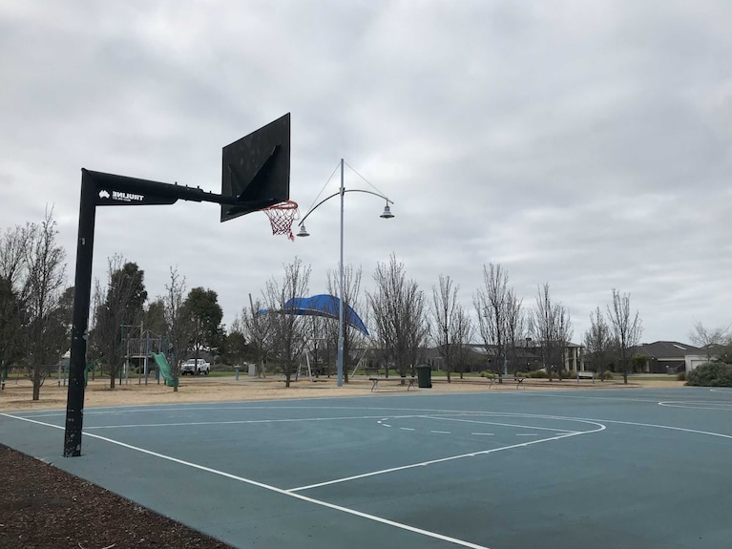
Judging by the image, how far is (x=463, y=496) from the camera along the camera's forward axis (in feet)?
21.9

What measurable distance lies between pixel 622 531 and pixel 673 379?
2029 inches

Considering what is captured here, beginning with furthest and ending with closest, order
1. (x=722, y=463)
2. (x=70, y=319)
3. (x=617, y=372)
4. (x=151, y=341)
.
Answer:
(x=617, y=372) > (x=151, y=341) > (x=70, y=319) > (x=722, y=463)

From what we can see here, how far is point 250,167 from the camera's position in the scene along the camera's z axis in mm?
11290

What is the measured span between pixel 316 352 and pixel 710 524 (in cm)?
4390

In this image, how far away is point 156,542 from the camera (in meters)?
5.09

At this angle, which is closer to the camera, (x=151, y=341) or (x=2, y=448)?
(x=2, y=448)

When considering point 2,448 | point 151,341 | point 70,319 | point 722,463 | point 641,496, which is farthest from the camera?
point 151,341

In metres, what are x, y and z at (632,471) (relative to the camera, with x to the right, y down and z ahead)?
(3.74, 2.77, 8.23)

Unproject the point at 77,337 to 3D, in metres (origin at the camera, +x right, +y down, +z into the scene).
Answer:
(-4.64, 1.02, 9.70)

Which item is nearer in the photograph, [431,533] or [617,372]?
[431,533]

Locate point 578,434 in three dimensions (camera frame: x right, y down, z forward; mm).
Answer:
(4483, 3378, 12355)

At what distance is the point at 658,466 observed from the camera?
862cm

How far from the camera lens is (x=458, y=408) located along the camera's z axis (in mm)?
19619

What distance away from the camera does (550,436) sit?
1202 cm

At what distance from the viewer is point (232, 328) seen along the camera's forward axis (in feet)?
250

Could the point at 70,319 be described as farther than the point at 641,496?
Yes

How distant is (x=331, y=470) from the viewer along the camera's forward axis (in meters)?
8.36

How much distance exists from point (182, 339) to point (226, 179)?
23.6 m

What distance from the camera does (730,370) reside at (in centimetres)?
3731

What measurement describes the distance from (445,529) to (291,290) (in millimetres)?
34792

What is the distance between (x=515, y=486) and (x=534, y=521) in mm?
1615

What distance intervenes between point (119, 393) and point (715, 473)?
82.2 feet
